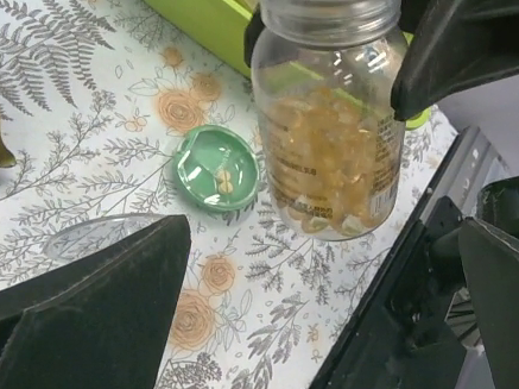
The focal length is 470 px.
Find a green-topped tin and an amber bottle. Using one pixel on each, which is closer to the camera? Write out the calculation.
Green-topped tin: pixel (217, 167), depth ≈ 38.3 cm
Amber bottle: pixel (329, 121), depth ≈ 13.2 cm
Depths: 13.2 < 38.3
Closer: amber bottle
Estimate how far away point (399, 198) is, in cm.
54.0
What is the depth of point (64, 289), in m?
0.09
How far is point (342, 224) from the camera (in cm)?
15.9
